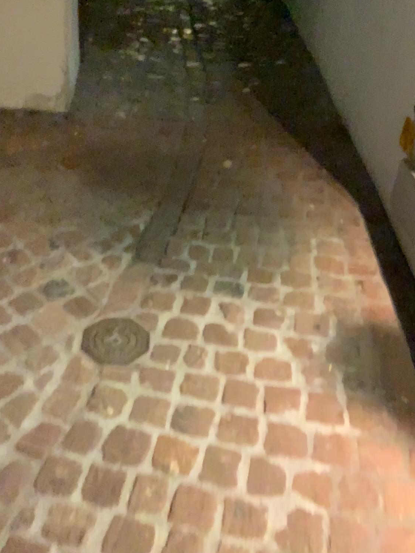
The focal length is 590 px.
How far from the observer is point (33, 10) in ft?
8.29

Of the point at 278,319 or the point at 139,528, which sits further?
the point at 278,319

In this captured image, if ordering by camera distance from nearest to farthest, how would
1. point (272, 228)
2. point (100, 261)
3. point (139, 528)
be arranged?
point (139, 528), point (100, 261), point (272, 228)

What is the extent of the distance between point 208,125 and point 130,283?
1352 millimetres

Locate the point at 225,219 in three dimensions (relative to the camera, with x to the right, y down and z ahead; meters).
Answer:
(0.07, -0.22, 2.28)

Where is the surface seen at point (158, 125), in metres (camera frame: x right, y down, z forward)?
(-0.24, -0.75, 2.91)

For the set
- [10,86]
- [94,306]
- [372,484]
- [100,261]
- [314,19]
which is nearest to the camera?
[372,484]

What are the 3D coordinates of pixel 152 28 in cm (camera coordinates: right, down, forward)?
(-39, -180, 424)

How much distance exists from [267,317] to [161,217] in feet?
2.15

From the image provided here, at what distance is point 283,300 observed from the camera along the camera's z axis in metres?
1.91

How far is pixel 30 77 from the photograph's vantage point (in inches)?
106

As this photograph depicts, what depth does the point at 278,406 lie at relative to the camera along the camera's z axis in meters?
1.56

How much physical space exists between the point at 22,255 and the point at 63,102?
116 cm

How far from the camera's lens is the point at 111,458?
1.39 meters

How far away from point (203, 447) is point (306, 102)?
2.38 m

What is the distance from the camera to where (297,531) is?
129 centimetres

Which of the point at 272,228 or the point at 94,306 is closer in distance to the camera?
the point at 94,306

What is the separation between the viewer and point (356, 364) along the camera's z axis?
1.71 metres

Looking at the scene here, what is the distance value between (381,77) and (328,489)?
1810 mm

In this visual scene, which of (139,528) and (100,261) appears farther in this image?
(100,261)

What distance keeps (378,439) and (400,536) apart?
25 cm

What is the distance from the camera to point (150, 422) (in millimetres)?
1483

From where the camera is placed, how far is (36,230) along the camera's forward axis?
6.74 ft
